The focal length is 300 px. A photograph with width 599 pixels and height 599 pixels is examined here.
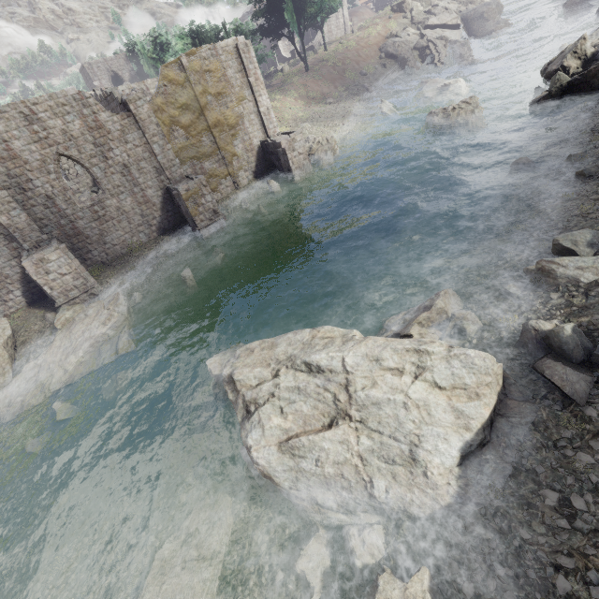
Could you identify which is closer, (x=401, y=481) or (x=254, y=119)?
(x=401, y=481)

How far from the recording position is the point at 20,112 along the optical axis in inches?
661

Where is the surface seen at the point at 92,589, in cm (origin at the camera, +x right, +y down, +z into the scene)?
(-593, 828, 856)

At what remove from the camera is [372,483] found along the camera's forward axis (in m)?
6.87

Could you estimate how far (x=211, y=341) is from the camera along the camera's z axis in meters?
14.9

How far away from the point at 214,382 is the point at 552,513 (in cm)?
1030

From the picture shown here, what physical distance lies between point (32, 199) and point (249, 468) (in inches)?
813

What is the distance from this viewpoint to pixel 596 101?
17094 millimetres

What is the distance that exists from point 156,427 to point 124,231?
1560 centimetres

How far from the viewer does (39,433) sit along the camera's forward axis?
13.1 metres

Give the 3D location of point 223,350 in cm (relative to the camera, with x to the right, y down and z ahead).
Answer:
(-316, 211, 1241)

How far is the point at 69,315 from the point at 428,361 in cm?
1986

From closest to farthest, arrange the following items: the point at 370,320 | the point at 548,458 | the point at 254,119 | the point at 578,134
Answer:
1. the point at 548,458
2. the point at 370,320
3. the point at 578,134
4. the point at 254,119

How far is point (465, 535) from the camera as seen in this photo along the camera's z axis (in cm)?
593

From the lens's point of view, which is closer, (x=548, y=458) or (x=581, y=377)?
(x=548, y=458)

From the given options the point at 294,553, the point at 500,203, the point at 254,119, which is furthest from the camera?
the point at 254,119

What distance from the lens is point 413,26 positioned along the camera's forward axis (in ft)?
159

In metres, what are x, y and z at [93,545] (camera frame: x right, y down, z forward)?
(-6.54, 7.78, 9.48)

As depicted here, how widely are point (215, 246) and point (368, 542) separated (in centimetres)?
1777

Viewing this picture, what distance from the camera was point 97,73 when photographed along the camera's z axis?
4056 cm

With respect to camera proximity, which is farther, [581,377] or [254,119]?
[254,119]

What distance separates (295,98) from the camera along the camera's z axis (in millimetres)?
36781

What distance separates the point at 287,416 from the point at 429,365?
372 cm
